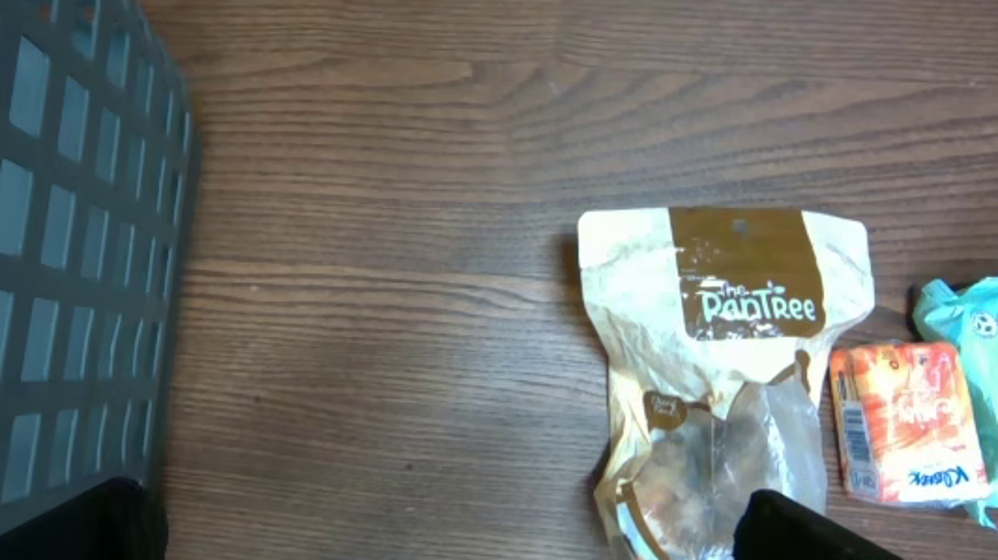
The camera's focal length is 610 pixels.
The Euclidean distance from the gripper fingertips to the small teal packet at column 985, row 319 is 13.2 inches.
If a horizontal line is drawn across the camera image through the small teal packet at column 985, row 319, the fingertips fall below it.
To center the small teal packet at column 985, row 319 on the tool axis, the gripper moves 10.5 inches to the right and 2.6 inches down.
